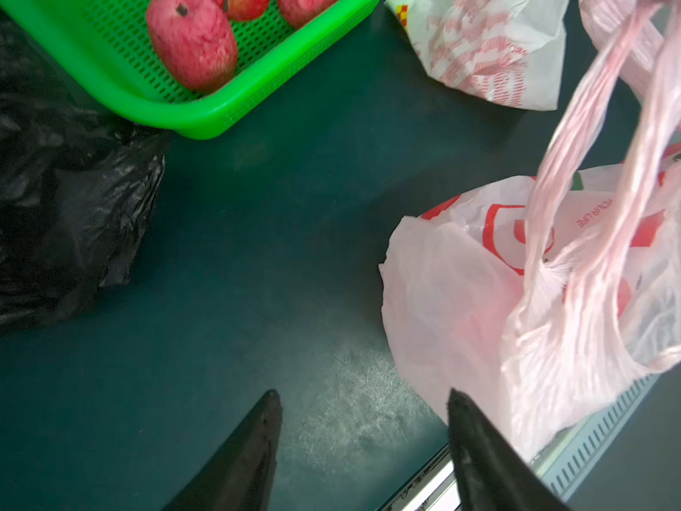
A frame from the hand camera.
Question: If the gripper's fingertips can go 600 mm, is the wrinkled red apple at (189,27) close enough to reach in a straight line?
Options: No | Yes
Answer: Yes

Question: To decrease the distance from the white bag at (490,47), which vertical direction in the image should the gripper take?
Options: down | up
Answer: up

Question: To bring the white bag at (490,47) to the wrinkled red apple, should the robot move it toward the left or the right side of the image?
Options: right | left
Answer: left

